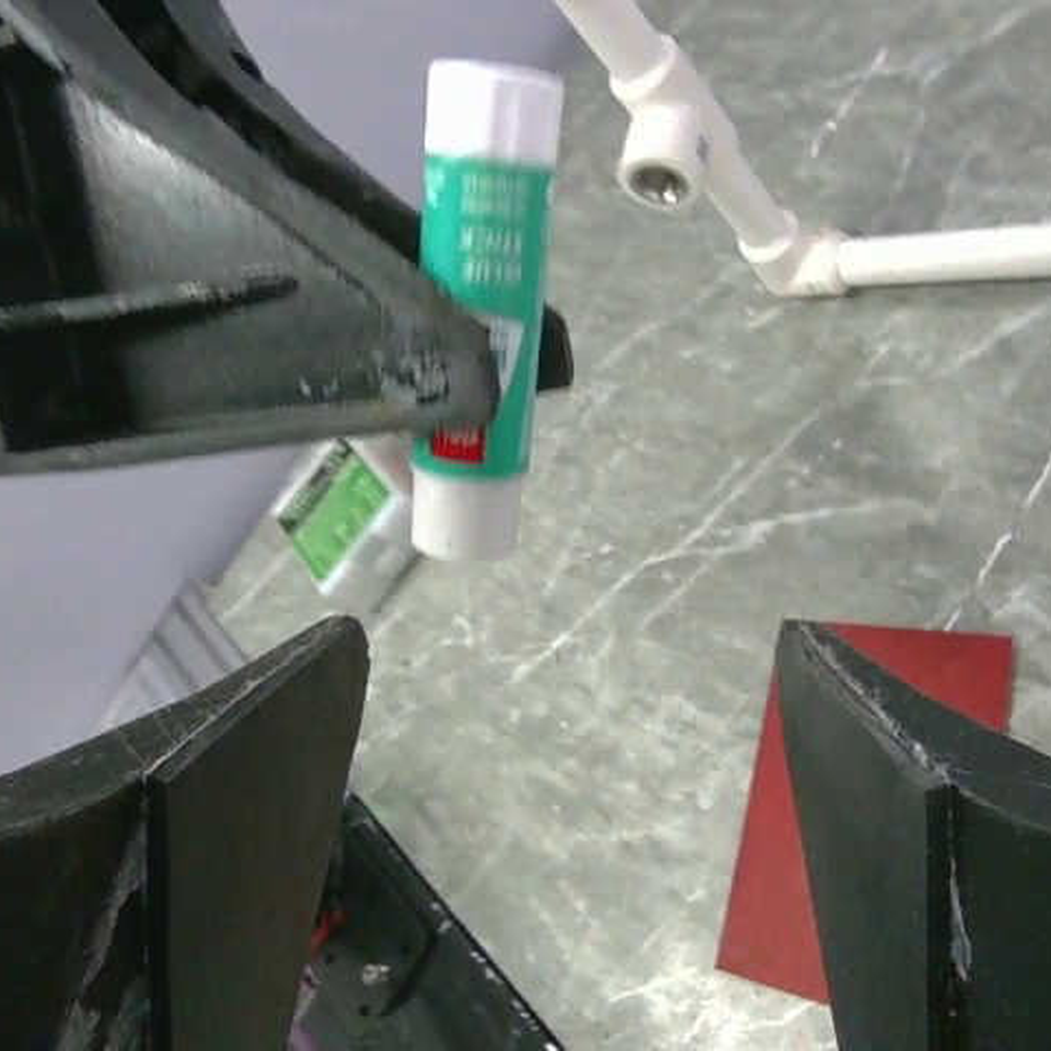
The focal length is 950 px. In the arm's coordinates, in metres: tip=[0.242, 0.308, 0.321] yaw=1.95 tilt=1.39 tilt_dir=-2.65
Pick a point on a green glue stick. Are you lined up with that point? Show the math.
Green glue stick: at (498, 104)
Going straight down, the gripper lands at: (1016, 872)
Error right in the picture: about 0.021 m (measured in the arm's xy plane; from this camera angle, the point appears left of the landing spot)
Error up in the picture: about 0.057 m
Picture right, in the arm's axes = (cos(yaw), sin(yaw)) = (cos(1.95), sin(1.95)) = (-0.370, 0.929)
Picture up, in the arm's axes = (-sin(yaw), cos(yaw)) = (-0.929, -0.370)
Move = error right * picture right + error up * picture up = 0.021 * (-0.370, 0.929) + 0.057 * (-0.929, -0.370) = (-0.061, -0.002) m
New position = tip + move = (0.242, 0.308) + (-0.061, -0.002) = (0.181, 0.306) m
Length of the move = sqrt((-0.061)^2 + (-0.002)^2) = 0.061 m
Lined up (within 0.02 m)? 0.061 >= 0.02, so no
